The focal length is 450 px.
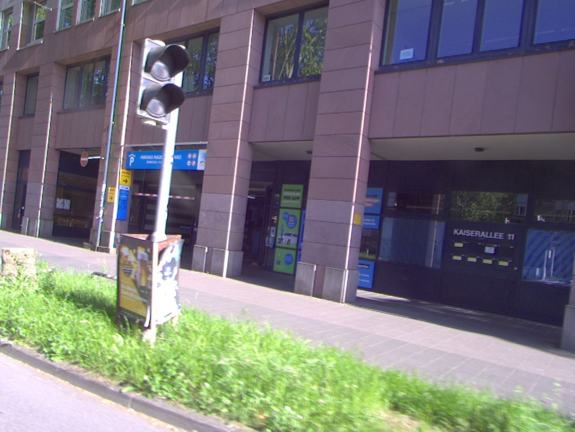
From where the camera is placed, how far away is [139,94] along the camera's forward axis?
4.55m

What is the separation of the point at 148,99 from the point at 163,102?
0.26 metres

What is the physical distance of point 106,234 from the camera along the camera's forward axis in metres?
16.0

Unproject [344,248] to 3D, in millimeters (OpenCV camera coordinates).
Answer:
(1312, 733, 10414)

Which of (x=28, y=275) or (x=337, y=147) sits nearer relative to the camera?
(x=28, y=275)

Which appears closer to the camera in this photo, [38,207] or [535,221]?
[535,221]

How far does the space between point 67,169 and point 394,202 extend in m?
14.4

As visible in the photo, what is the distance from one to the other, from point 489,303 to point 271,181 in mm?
7855

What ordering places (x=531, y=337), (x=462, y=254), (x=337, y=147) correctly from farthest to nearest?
(x=462, y=254), (x=337, y=147), (x=531, y=337)

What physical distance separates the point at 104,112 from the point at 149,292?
14.8 m

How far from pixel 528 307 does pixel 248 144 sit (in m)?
8.24

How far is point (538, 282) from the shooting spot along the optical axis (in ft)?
35.2

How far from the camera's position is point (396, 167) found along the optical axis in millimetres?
13112

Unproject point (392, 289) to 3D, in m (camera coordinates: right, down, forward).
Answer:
(2.99, 2.02, 12.82)

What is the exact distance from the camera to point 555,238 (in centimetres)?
1065

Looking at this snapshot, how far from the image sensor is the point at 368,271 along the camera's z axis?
13298 millimetres

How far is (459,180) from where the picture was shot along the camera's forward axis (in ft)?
39.5

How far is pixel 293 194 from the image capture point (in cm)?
1516

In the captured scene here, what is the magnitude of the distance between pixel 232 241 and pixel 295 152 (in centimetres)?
317

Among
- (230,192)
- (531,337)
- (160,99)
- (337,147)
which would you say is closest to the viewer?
(160,99)

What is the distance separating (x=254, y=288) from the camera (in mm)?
11144

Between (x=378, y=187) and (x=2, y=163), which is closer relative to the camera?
(x=378, y=187)

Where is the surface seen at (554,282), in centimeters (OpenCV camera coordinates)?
(618, 150, 1056)
